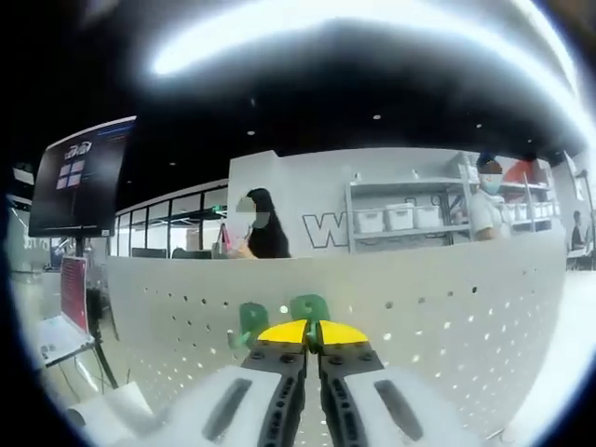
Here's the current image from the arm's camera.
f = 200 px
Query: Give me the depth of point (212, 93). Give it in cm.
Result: 158.4 centimetres
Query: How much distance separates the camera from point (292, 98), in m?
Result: 1.831 metres
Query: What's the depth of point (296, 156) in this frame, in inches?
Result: 113.0 inches
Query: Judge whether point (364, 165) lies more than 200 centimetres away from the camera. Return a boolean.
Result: true
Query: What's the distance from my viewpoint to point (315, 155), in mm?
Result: 2823 millimetres
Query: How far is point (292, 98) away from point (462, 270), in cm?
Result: 228.4 centimetres
